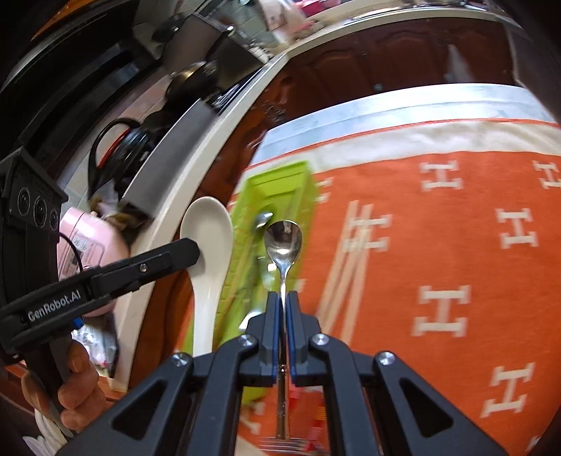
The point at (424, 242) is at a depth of 17.4 centimeters.
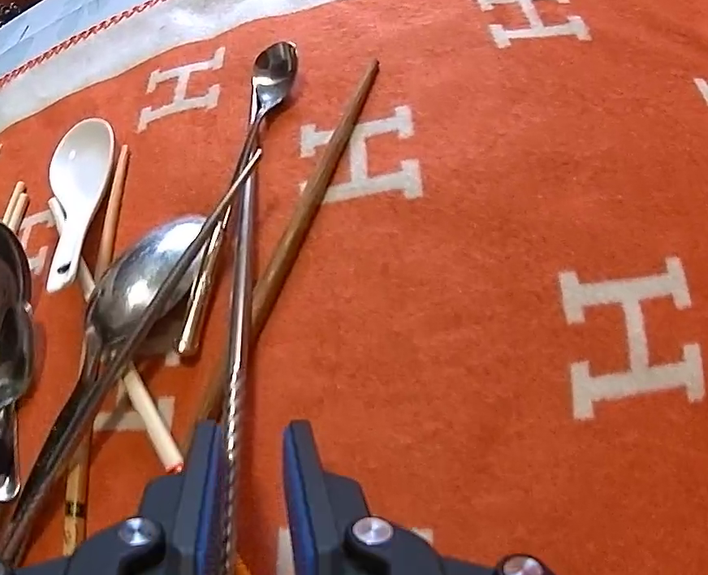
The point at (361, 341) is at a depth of 15.3 centimeters.
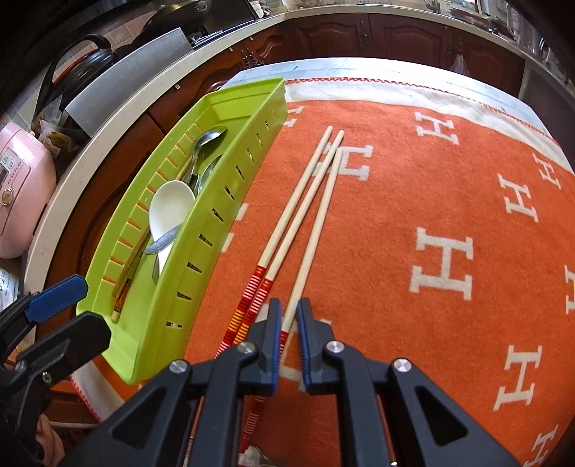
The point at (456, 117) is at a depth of 16.3 centimeters.
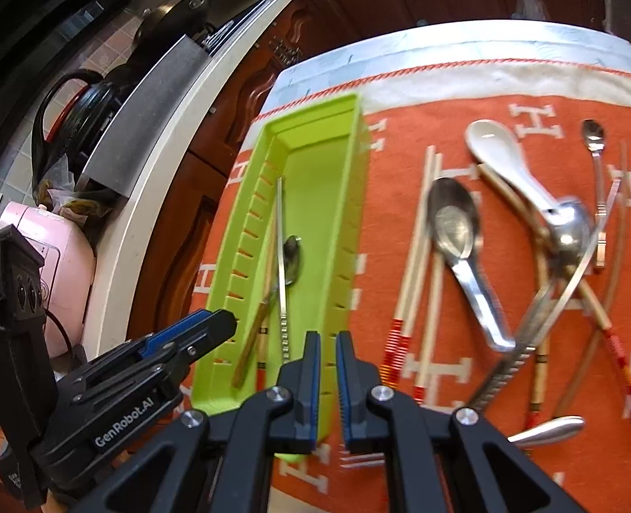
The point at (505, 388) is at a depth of 12.6 centimeters.
